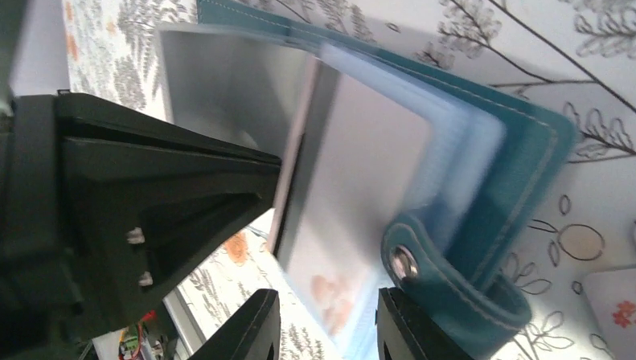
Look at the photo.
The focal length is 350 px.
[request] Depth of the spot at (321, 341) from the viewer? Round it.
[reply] The spot at (321, 341) sits about 16 cm away.
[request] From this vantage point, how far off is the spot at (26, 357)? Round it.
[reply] 9 cm.
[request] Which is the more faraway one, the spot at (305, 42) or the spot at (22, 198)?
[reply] The farther one is the spot at (305, 42).
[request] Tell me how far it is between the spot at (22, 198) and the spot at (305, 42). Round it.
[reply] ~10 cm
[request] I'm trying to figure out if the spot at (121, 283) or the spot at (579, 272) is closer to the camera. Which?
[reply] That's the spot at (579, 272).
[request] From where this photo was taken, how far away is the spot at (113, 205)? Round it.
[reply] The depth is 9 cm.
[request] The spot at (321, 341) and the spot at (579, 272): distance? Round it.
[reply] 12 cm or so.
